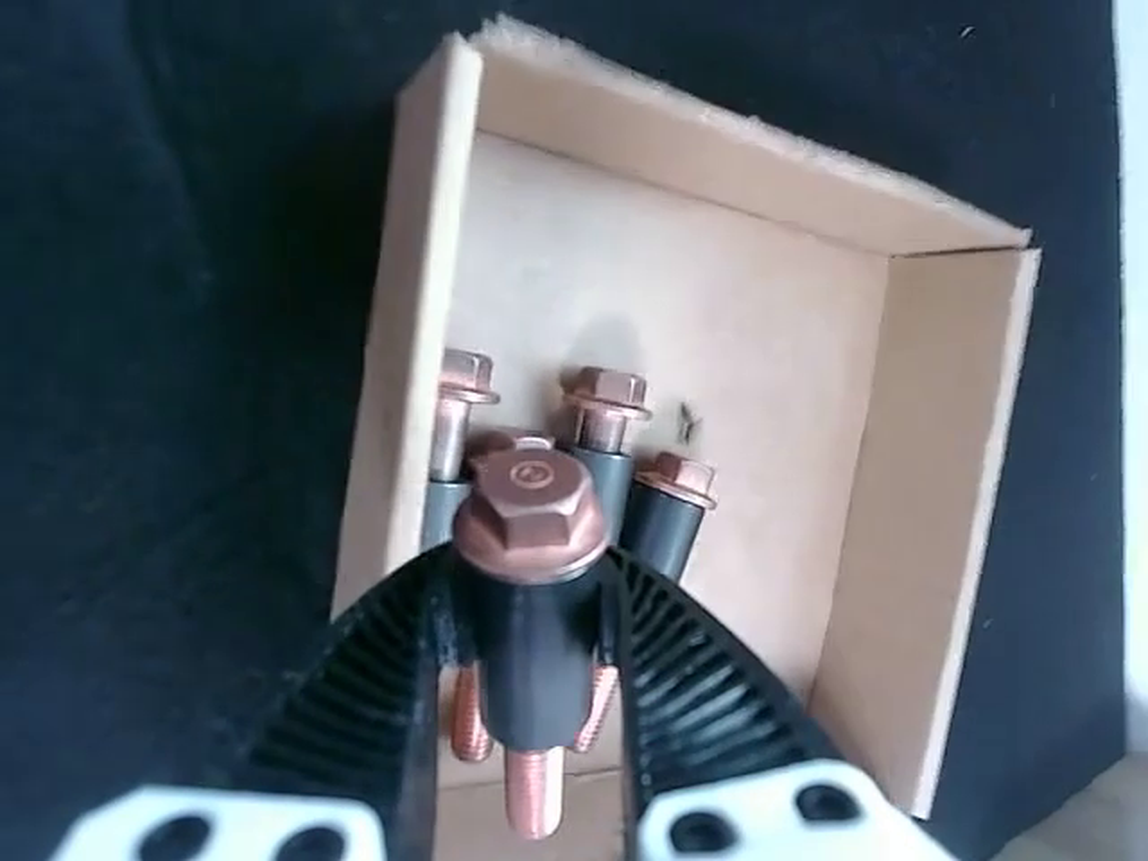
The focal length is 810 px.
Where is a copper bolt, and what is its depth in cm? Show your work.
Position in the image: (607, 399)
Opposite edges: (606, 368), (606, 451)
Size in pixels = 451 - 368 = 83 px
Real size ≈ 2.1 cm
Depth = focal length × real size / size in pixels = 810 × 2.1 / 83 = 20.5 cm
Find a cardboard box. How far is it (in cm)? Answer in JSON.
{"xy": [587, 216], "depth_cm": 21.3}
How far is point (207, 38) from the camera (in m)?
0.168
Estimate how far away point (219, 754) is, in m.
0.084
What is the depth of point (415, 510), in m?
0.151
